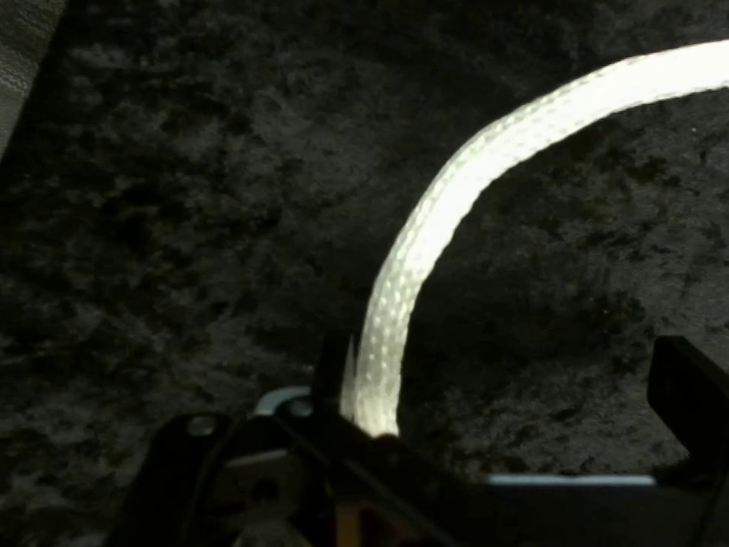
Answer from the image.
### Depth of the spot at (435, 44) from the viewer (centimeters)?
Depth: 16.1 centimeters.

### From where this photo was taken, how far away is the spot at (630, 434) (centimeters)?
About 18.9 centimeters from the camera.

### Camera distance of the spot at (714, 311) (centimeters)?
About 18.3 centimeters from the camera.

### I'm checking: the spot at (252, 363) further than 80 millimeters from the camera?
Yep.

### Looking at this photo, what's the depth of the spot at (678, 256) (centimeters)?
It's roughly 17.8 centimeters from the lens.

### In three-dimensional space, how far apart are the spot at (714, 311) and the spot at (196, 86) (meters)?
Looks like 0.179 meters.

